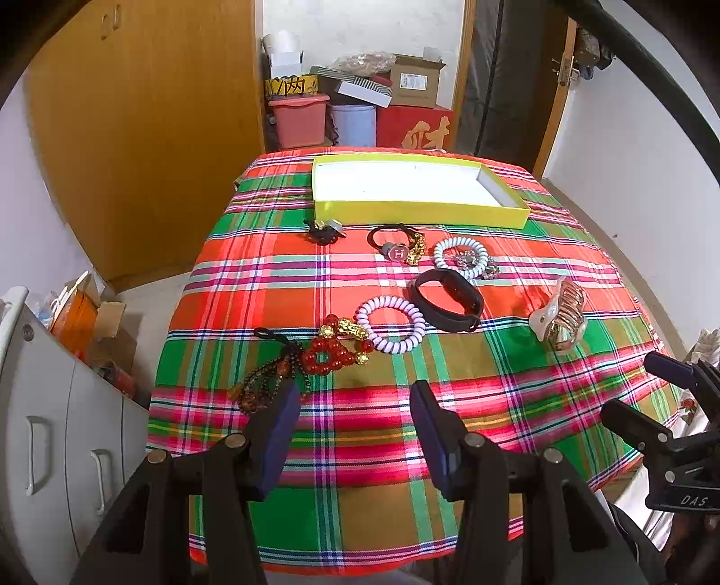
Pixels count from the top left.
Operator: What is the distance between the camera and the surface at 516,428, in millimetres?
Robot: It's about 164 mm away.
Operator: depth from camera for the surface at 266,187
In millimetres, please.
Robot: That's 361 mm.
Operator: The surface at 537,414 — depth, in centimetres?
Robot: Its depth is about 17.0 cm.
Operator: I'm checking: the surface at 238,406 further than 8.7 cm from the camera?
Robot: Yep.
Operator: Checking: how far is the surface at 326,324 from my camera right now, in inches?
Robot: Looks like 7.6 in.
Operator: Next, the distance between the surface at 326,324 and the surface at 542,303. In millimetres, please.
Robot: That's roughly 219 mm.
